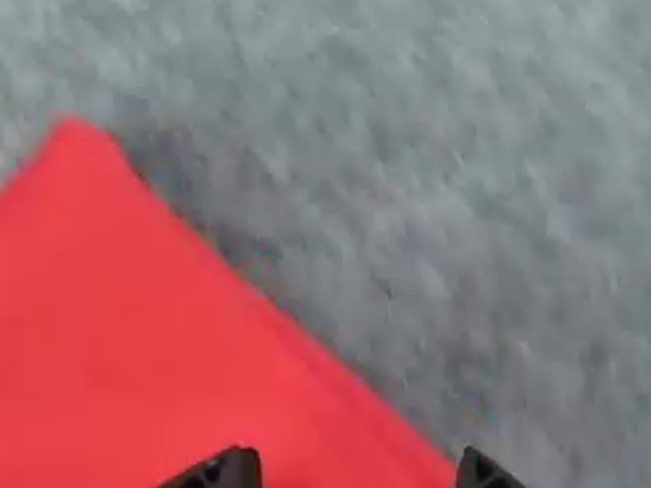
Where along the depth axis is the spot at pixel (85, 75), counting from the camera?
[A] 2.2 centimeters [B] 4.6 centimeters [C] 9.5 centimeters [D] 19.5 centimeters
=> D
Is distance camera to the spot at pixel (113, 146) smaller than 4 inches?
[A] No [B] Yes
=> A
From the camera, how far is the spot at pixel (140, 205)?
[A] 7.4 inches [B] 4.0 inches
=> A
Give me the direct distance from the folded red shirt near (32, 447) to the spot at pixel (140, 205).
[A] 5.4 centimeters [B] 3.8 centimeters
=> A
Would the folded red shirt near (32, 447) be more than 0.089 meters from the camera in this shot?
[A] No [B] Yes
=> B
